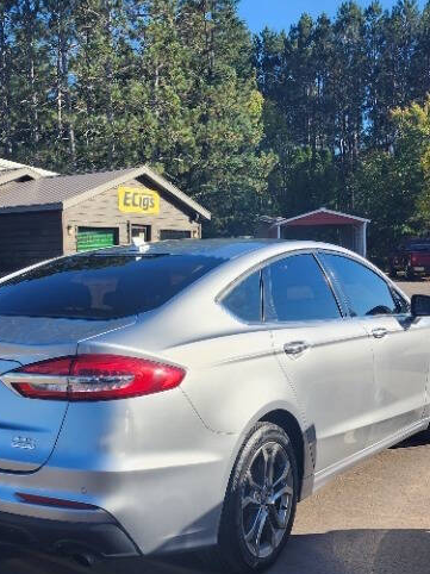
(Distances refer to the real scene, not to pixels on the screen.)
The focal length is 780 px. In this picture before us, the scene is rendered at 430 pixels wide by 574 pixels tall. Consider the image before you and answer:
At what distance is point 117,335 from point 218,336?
0.55 m

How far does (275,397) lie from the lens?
373 centimetres

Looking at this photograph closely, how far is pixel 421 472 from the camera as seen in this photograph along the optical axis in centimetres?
549

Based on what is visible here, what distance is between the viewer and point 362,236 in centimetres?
4524

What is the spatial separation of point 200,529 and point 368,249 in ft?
169

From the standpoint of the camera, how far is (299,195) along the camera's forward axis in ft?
222

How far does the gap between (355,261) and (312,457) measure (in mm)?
1717

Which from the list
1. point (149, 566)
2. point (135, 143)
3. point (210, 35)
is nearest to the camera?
point (149, 566)

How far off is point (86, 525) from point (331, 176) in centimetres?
6563

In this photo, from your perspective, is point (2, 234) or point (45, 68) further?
point (45, 68)

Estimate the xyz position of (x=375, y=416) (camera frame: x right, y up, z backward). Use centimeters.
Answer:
(97, -79, -484)

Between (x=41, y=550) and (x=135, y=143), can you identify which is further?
(x=135, y=143)

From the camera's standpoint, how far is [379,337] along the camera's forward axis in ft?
16.1

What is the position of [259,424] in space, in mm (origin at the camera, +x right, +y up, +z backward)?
(202, -640, -3642)

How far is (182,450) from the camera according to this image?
10.4 feet

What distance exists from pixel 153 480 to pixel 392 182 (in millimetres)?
51291

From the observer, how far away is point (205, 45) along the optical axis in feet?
177

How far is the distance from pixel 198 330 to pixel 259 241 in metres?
1.24

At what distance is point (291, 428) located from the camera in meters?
3.94

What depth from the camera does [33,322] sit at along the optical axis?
340 cm

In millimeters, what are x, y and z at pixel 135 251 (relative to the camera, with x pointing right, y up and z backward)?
(-463, 202, -4524)

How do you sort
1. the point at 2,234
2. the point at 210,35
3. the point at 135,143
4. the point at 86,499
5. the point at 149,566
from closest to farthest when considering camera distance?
the point at 86,499 < the point at 149,566 < the point at 2,234 < the point at 135,143 < the point at 210,35

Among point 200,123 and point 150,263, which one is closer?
point 150,263
